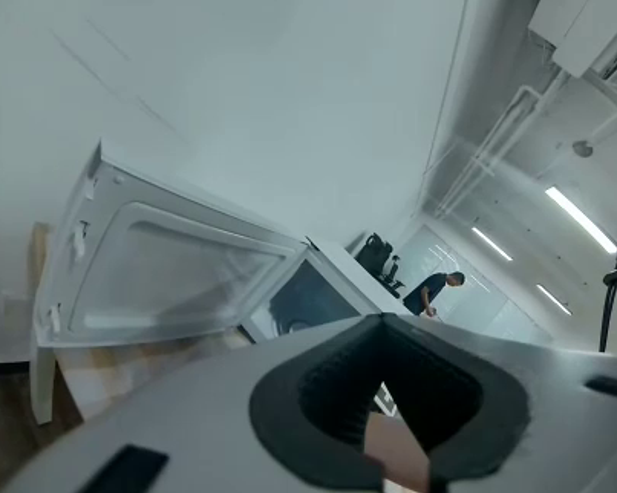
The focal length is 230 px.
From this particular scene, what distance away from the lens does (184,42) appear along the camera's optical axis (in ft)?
0.986

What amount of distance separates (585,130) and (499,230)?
3.110 metres

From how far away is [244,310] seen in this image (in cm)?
47.0

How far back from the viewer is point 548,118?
4.946 feet

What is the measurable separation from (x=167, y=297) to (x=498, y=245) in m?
5.992

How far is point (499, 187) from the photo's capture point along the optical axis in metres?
3.064

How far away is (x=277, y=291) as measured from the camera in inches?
20.39

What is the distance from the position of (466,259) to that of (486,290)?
906 mm

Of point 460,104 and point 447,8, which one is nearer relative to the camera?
point 447,8

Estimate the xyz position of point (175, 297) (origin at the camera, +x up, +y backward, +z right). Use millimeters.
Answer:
(-71, -312, -180)

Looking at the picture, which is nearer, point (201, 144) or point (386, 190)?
point (201, 144)

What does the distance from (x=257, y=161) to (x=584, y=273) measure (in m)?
5.460

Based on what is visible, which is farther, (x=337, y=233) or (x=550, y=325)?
(x=550, y=325)

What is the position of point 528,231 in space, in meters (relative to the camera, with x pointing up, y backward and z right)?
(0.112, -3.150, 4.170)

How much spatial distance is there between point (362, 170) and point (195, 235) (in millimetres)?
1141

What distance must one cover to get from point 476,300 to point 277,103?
5.916 meters

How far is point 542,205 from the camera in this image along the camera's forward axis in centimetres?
245.2

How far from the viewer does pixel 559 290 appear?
3280mm

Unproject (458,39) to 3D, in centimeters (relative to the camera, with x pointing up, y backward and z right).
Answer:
(103.3, -69.2, 68.7)

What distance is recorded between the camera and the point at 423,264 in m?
5.174

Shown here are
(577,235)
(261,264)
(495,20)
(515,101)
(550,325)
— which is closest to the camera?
(261,264)

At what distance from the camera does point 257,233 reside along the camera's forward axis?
1.030ft

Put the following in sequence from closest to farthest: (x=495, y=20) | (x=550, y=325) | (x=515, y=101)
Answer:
(x=495, y=20) → (x=515, y=101) → (x=550, y=325)
